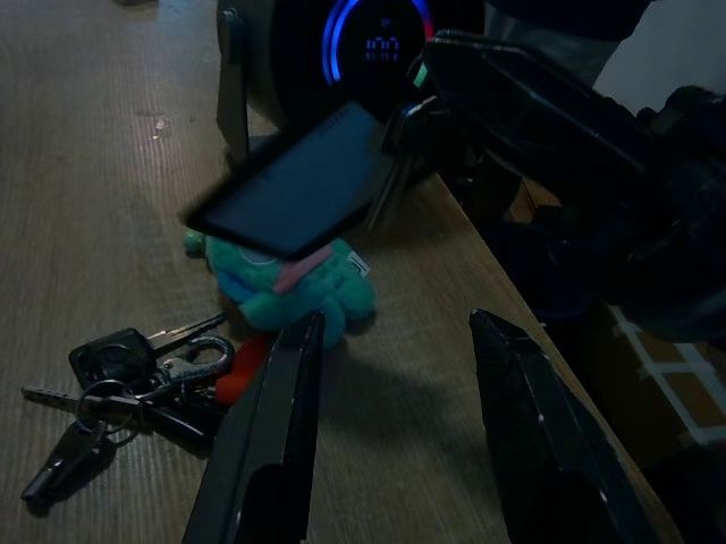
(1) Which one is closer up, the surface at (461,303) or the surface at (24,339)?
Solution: the surface at (24,339)
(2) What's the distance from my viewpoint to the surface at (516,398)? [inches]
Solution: 3.3 inches
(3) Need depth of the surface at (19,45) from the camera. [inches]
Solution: 15.4 inches
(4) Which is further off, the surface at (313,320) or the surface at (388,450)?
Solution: the surface at (388,450)
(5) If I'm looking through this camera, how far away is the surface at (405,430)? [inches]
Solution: 9.6 inches
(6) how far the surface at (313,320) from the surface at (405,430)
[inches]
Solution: 6.2 inches
